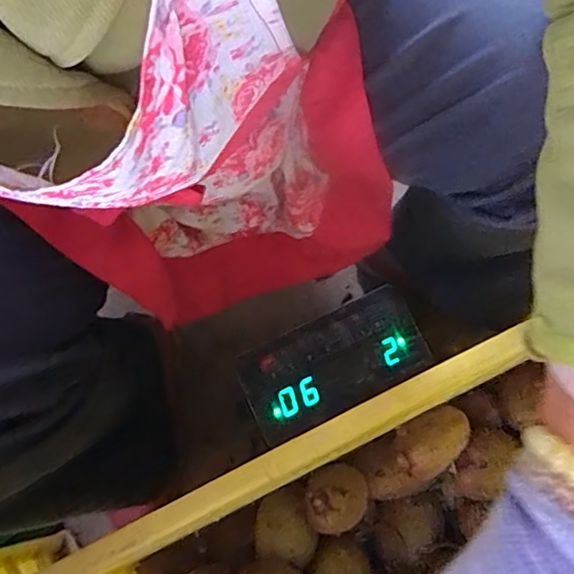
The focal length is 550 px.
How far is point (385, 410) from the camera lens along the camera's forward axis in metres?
0.289

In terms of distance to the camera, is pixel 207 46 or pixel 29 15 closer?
pixel 29 15

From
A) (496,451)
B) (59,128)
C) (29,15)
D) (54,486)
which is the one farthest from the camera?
(496,451)

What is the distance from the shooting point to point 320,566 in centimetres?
41.7

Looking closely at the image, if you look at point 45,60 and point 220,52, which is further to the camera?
point 220,52

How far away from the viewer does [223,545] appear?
0.447 meters

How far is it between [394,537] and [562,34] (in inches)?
15.51

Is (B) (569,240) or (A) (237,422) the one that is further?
(A) (237,422)

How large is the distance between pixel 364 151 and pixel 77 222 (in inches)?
7.51

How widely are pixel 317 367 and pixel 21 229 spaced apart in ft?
1.132

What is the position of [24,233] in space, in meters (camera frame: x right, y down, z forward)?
(-0.138, -0.028, 0.302)

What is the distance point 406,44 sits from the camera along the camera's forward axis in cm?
31.7

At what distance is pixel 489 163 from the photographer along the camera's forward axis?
315 mm

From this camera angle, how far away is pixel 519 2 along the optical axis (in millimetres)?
262

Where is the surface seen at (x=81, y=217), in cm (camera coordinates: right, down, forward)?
(-11.9, -4.1, 33.2)

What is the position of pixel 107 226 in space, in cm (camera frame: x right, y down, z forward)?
(-10.9, -3.7, 34.5)

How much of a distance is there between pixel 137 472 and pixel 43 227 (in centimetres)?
22.5

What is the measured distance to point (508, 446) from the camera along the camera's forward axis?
0.427 m

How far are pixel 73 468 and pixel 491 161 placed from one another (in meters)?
0.333

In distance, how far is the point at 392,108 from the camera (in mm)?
340

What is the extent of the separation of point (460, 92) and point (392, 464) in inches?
11.65

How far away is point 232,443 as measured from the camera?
2.147ft

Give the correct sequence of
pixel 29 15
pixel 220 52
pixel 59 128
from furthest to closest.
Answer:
pixel 59 128 → pixel 220 52 → pixel 29 15
